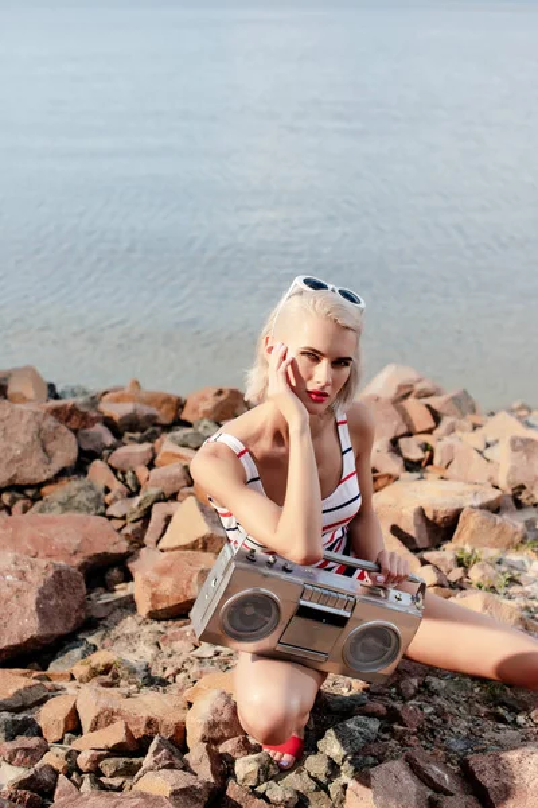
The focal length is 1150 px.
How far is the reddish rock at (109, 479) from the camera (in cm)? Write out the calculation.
Edges: (91, 463), (125, 497)
True size ≈ 20.9 cm
Size in the image = √((125 - 91)² + (497 - 463)²) = 48 px
Distance = focal length × true size / size in the image = 1150 × 20.9 / 48 = 500.7 cm
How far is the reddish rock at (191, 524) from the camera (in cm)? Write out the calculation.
Edges: (159, 540), (225, 540)
True size ≈ 24.4 cm
Size in the image = 225 - 159 = 66 px
Distance = focal length × true size / size in the image = 1150 × 24.4 / 66 = 425.2 cm
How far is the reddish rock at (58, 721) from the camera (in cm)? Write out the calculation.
Edges: (59, 695), (59, 742)
True size ≈ 12.9 cm
Size in the image = 742 - 695 = 47 px
Distance = focal length × true size / size in the image = 1150 × 12.9 / 47 = 315.6 cm
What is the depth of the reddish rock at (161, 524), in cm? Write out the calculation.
Edges: (170, 501), (145, 546)
True size ≈ 20.3 cm
Size in the image = √((170 - 145)² + (546 - 501)²) = 51 px
Distance = focal length × true size / size in the image = 1150 × 20.3 / 51 = 457.7 cm
